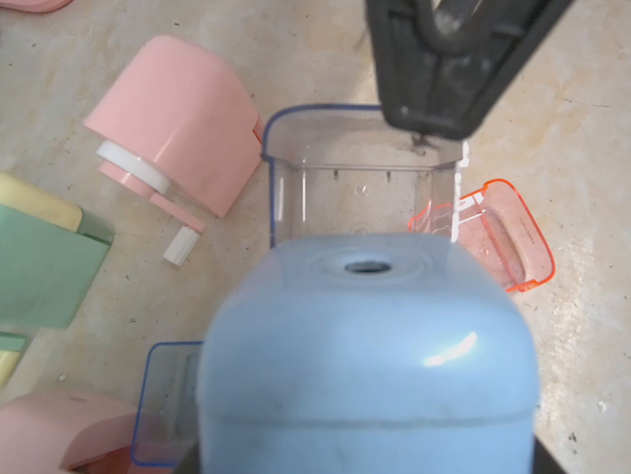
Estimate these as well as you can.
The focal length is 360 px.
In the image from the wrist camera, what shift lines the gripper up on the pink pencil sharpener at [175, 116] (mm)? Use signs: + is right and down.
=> -83, -41
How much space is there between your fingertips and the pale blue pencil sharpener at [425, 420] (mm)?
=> 56
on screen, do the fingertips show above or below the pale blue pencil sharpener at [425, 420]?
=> above
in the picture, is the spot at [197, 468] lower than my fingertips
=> yes
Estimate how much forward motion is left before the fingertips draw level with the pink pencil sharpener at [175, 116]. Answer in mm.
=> 101
